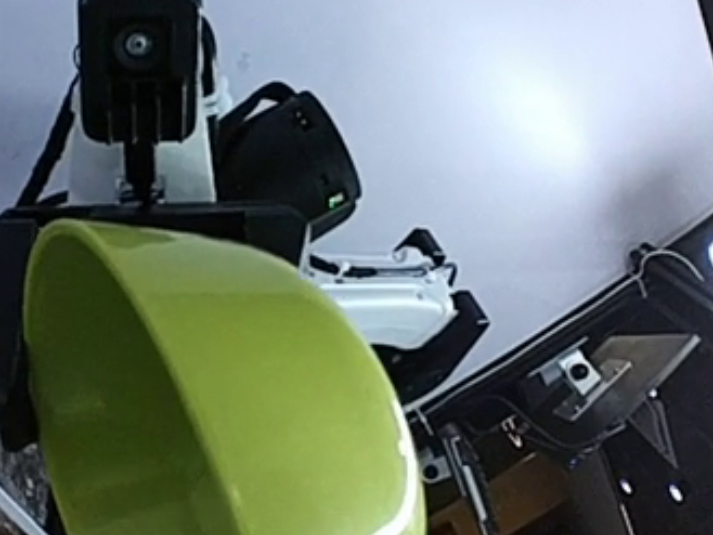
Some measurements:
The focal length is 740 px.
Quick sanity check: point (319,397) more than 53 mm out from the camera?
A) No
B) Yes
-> B
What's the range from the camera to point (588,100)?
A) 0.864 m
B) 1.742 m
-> A
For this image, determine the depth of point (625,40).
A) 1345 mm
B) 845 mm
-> B
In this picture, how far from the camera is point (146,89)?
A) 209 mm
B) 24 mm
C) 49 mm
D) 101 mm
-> A
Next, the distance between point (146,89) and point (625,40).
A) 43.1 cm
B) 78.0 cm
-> B
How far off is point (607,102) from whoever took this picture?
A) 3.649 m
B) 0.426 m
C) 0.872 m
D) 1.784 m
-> C
